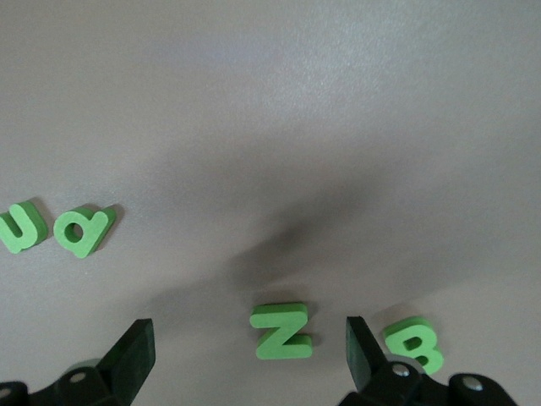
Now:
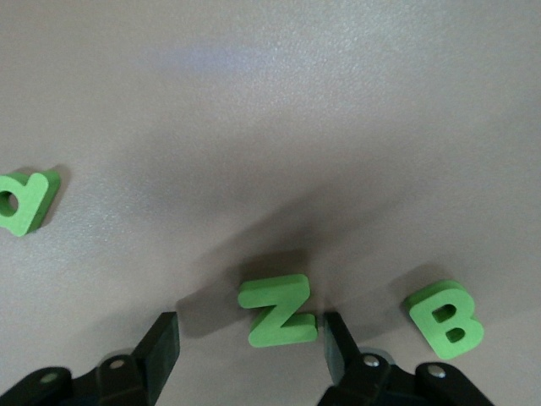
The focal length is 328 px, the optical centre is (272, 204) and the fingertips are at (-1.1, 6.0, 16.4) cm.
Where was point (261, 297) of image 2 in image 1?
[268, 319]
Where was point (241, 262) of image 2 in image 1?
[254, 290]
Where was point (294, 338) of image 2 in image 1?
[293, 354]
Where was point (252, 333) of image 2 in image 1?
[259, 348]
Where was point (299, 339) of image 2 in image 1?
[297, 355]
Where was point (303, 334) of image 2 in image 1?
[300, 351]
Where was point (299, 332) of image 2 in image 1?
[297, 350]
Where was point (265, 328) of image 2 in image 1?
[269, 345]
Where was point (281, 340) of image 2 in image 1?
[282, 355]
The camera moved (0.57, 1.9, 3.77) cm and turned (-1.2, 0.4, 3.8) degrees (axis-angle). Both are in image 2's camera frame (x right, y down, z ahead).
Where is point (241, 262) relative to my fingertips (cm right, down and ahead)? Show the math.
Same point in image 1: (254, 290)
Lens distortion: small
Without the rotation = (254, 290) rotated by (1.2, -0.4, -3.8) degrees = (257, 284)
Disparity in y = 284 − 262 = 22 px
Pixels from centre = 284 − 204 = 80 px
Depth = (focal length × move down − pixels from centre × move ahead) / disparity = (328 × 1.9 − 80 × 3.77) / 22 = (623.2 − 301.6) / 22 = 321.6 / 22 = 14.6 cm
Right of the camera = (x − centre x) × depth / focal length = (241 − 272) × 14.6 / 328 = -1.4 cm
Down from the camera = (y − centre y) × depth / focal length = (262 − 204) × 14.6 / 328 = 2.6 cm
From the fingertips = (right, down, depth) − fingertips = (-1.4, 2.6, 14.6) − (-1.1, 6.0, 16.4) = (-0.3, -3.4, -1.8) cm
Is that point where the fingertips would close? no
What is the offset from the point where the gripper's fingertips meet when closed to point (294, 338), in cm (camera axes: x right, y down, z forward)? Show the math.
Same point in image 1: (293, 354)
Lens distortion: small
Without the rotation = (293, 354) rotated by (1.2, -0.4, -3.8) degrees = (300, 344)
Disparity in x = 300 − 294 = 6 px, too small to triangulate
Depth ≈ 14.5 cm
Right of the camera = (x − centre x) × depth / focal length = (294 − 272) × 14.5 / 328 = 1.0 cm
Down from the camera = (y − centre y) × depth / focal length = (338 − 204) × 14.5 / 328 = 5.9 cm
From the fingertips = (right, down, depth) − fingertips = (1.0, 5.9, 14.5) − (-1.1, 6.0, 16.4) = (2.1, -0.1, -1.9) cm
Is that point where the fingertips would close? maybe
